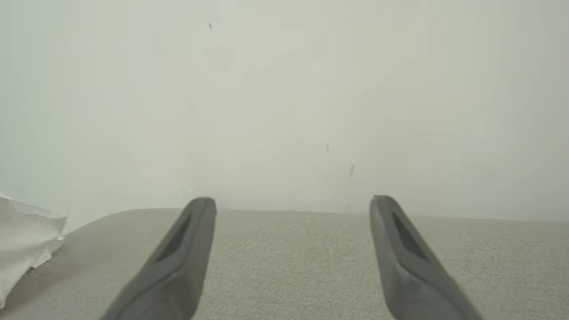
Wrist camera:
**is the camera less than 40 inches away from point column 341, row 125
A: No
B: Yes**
B

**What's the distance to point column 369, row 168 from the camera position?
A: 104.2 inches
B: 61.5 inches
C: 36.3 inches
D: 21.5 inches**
D

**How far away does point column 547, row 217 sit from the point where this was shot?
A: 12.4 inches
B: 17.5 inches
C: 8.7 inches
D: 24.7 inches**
B

